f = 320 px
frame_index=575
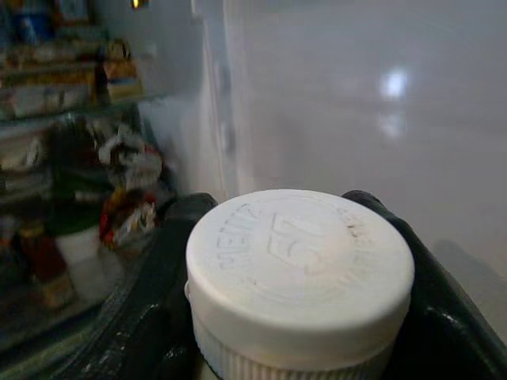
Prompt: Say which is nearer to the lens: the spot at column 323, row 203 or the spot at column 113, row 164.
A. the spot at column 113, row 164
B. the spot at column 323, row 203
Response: B

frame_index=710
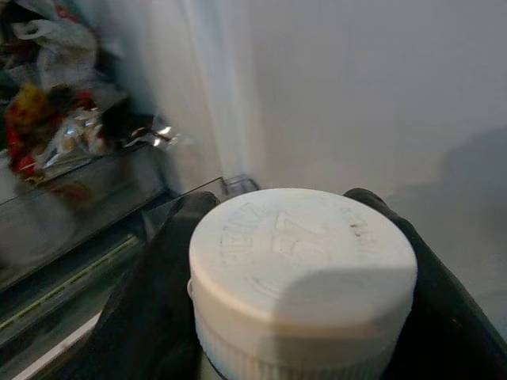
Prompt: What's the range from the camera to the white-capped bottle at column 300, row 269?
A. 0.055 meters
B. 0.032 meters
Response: A

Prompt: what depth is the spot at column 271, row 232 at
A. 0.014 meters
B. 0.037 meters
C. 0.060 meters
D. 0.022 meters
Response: C

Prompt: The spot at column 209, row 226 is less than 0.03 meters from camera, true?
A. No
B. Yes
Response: A

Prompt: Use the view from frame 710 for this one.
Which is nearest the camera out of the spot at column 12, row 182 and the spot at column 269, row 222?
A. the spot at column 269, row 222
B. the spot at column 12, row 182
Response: A

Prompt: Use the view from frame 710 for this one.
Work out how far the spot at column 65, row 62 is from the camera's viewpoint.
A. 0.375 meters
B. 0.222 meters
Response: A

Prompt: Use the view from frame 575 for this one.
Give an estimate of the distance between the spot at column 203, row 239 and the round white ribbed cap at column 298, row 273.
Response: 0.019 meters

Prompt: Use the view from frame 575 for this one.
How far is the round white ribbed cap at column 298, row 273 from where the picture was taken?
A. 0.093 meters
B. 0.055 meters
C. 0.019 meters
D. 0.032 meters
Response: B

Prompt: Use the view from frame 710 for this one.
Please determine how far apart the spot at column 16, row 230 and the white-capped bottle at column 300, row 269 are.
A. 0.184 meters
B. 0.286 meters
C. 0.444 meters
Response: C

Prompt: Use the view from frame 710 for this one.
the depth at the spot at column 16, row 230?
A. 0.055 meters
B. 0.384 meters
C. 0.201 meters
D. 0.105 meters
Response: B

